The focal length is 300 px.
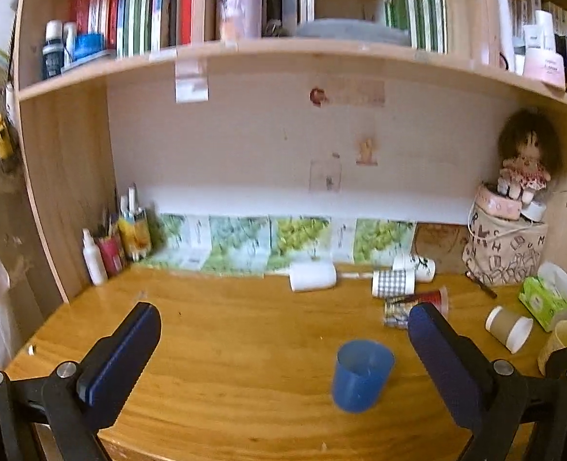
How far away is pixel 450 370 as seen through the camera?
0.251 feet

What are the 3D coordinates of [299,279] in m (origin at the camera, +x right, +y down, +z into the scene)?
(0.032, 0.100, 0.601)

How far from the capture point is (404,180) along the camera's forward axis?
2.145 ft

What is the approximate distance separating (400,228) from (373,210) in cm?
8.8

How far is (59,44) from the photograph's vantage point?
0.366 metres

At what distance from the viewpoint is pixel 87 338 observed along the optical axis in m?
0.445

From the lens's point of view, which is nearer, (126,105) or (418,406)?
(418,406)

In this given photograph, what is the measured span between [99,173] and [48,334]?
0.403 m

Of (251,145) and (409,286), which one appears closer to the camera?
(409,286)

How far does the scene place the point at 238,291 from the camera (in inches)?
24.16

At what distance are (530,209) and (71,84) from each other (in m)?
1.092

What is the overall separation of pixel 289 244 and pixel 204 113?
0.378 m

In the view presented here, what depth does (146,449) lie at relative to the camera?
0.914 ft

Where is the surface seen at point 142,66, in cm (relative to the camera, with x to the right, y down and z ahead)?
(-18.9, -21.8, 32.3)

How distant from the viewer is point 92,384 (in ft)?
0.203

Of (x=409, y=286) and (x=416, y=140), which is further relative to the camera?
(x=416, y=140)

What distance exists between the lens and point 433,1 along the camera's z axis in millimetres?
350

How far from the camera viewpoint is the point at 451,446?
27.2 cm

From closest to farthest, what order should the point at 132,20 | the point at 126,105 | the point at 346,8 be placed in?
1. the point at 132,20
2. the point at 346,8
3. the point at 126,105

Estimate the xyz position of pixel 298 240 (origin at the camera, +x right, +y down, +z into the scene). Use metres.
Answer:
(0.037, 0.025, 0.740)

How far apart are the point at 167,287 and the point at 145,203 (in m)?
0.255

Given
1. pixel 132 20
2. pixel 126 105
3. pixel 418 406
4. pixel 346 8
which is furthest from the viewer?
pixel 126 105

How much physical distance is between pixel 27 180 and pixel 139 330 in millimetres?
554
